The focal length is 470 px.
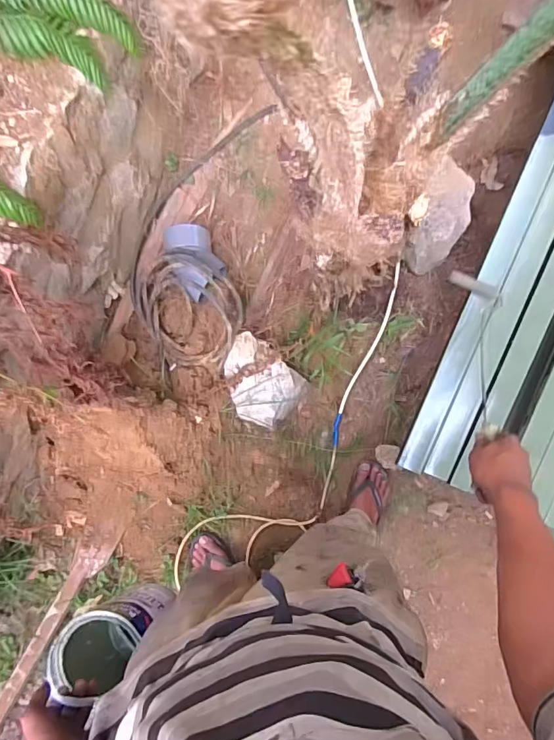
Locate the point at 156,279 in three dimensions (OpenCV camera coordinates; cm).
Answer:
(-31.2, -21.8, 130.9)

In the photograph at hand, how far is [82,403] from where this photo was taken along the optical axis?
109.2 centimetres

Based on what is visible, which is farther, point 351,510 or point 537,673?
point 351,510

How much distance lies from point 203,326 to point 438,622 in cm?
107.2

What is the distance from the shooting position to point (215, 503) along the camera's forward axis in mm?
1259

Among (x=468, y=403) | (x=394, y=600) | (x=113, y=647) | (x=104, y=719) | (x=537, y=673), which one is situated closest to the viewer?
(x=537, y=673)

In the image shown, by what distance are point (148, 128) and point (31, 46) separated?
12.10 inches

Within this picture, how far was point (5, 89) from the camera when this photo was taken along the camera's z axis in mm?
948

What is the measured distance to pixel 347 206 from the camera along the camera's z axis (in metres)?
0.640

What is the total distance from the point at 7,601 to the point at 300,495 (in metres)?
0.850

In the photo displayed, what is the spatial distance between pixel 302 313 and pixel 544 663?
1.026 m

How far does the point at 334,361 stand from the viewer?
4.227 feet

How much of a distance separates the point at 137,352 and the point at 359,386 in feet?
2.034

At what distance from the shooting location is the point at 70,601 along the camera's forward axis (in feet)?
4.011

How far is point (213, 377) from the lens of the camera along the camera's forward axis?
1.313m

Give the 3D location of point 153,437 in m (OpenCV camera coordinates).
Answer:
(-0.308, 0.180, 1.179)

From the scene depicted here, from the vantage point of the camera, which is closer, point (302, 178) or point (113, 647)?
point (302, 178)

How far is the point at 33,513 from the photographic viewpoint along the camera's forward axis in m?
1.259

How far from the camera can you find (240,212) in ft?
4.392

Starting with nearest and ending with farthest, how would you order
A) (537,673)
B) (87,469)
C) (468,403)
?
(537,673), (468,403), (87,469)

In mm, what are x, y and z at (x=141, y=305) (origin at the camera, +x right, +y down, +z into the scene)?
(-365, -157, 1352)

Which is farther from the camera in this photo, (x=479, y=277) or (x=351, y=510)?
(x=351, y=510)

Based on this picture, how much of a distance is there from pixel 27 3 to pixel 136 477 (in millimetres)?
936
